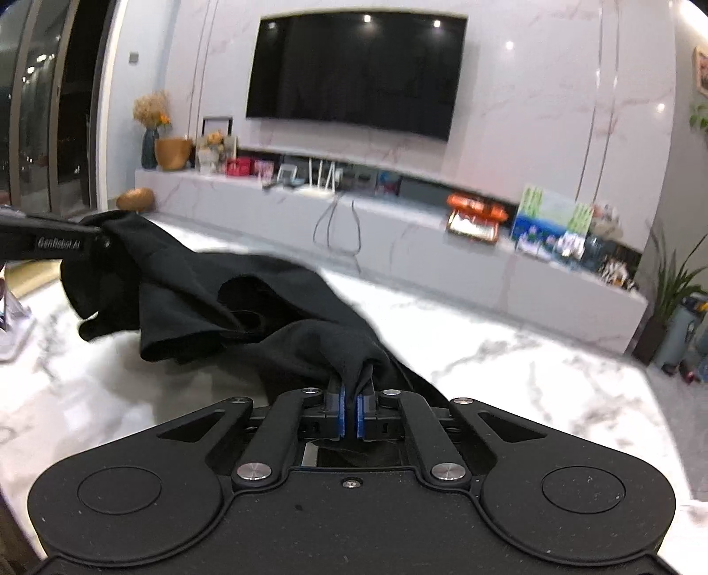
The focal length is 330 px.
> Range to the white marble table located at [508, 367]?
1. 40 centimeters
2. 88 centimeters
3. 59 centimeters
1
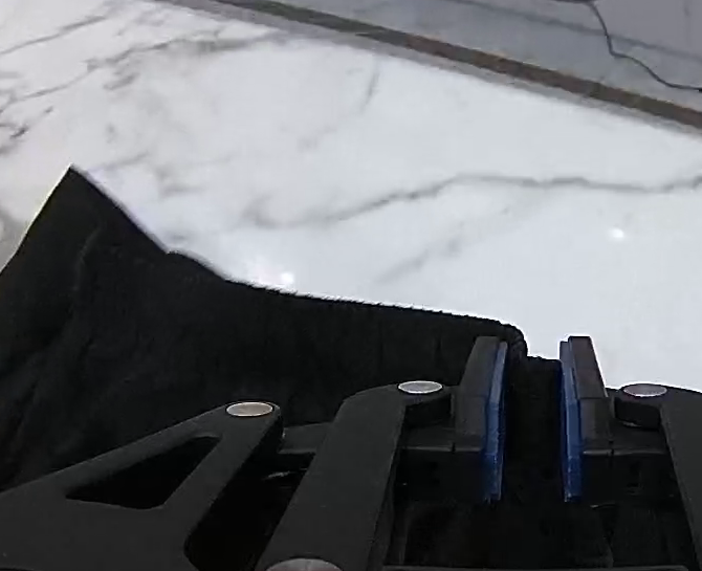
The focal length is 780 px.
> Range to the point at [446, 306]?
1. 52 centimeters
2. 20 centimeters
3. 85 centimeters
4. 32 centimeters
4
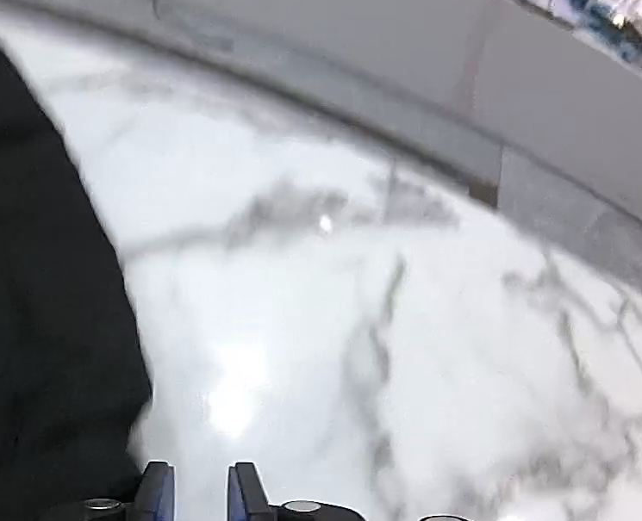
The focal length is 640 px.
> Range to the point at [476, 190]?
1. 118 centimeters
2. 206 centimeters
1
